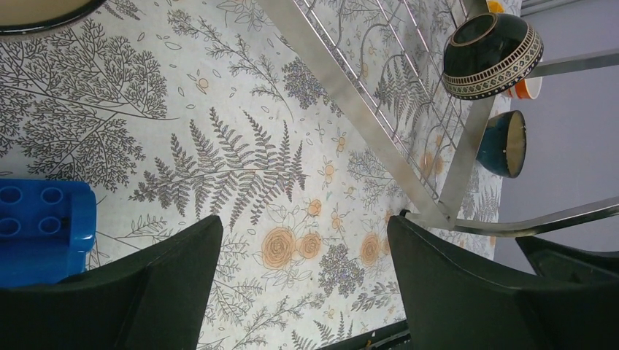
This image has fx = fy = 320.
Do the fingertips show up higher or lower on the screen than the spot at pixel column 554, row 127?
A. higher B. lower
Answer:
B. lower
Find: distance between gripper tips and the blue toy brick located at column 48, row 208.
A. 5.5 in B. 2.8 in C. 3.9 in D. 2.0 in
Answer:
A. 5.5 in
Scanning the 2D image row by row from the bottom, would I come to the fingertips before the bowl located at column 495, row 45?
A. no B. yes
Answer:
B. yes
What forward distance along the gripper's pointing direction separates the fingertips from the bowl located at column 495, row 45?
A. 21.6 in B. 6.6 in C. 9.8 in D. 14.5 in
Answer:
C. 9.8 in
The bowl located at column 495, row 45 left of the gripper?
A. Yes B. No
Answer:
B. No
